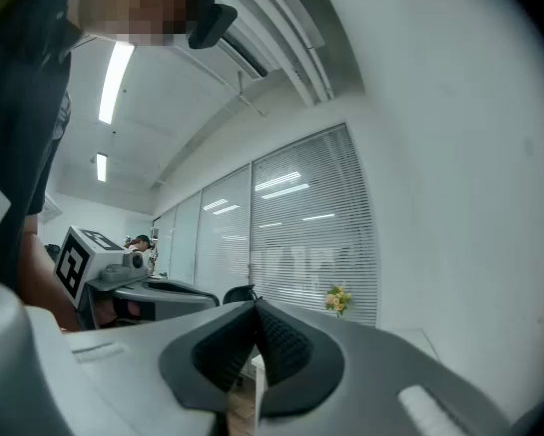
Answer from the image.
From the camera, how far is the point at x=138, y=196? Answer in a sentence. The distance between the lens and the point at x=138, y=196 is 13.2 feet.
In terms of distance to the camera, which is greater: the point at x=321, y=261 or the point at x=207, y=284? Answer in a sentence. Of the point at x=321, y=261 and the point at x=207, y=284, the more remote from the camera is the point at x=207, y=284.
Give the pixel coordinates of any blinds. x=305, y=239
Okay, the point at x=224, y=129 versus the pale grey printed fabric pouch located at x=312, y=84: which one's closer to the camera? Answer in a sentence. The camera can't see the pale grey printed fabric pouch from here.
